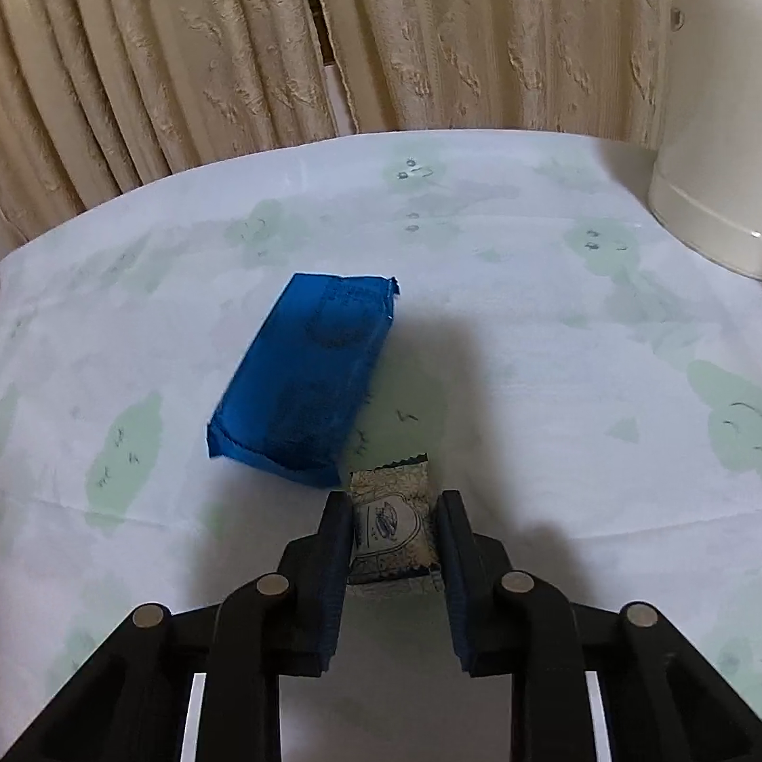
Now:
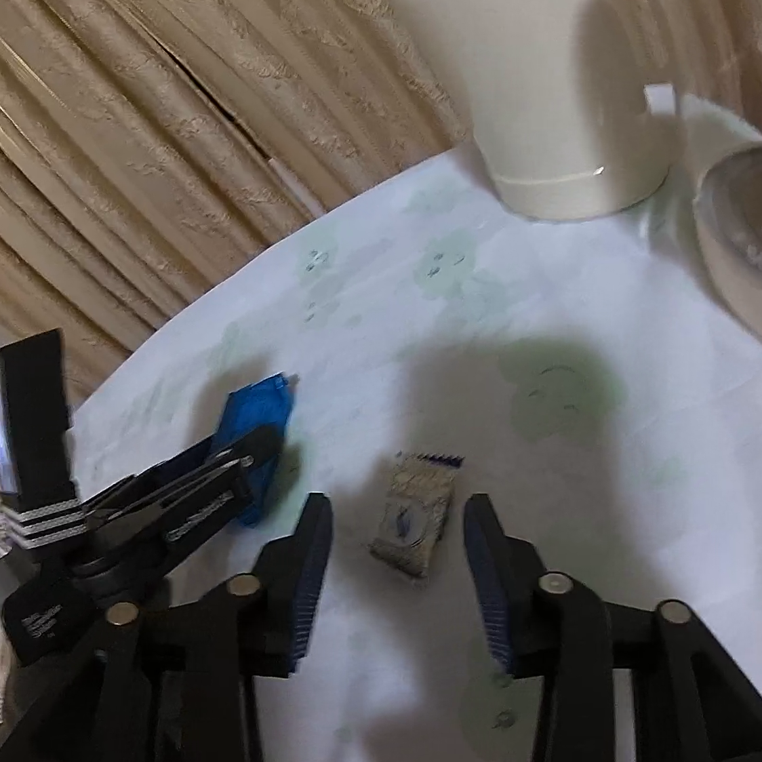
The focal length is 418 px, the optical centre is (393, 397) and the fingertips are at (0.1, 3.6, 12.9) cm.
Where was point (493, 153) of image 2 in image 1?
[682, 169]
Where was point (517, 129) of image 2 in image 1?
[725, 164]
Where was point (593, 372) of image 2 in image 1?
out of view
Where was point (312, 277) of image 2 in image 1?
[407, 187]
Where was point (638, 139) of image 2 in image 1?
out of view
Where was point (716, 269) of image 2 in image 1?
out of view
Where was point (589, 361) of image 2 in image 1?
out of view
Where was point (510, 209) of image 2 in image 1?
[663, 223]
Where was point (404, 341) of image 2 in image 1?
[569, 307]
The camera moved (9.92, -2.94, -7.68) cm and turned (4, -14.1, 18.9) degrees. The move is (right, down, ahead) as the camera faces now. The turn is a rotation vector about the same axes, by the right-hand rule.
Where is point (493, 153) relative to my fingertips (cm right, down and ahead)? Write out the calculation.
Match in image 1: (682, 169)
Lens distortion: too large to triangulate
Depth ~ 21.6 cm
Right of the camera ~ 6.0 cm
Down from the camera ~ -14.8 cm
Offset = (right, down, depth) - fingertips = (6.0, -14.8, 21.6) - (0.1, 3.6, 12.9) = (5.9, -18.4, 8.7) cm
Would closing now pinch that exact spot? no
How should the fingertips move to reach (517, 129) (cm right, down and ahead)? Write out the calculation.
Match in image 1: (725, 164)
Lens distortion: too large to triangulate
Depth ~ 18.3 cm
Right of the camera ~ 6.6 cm
Down from the camera ~ -14.4 cm
Offset = (right, down, depth) - fingertips = (6.6, -14.4, 18.3) - (0.1, 3.6, 12.9) = (6.5, -18.0, 5.4) cm
Would closing now pinch that exact spot? no
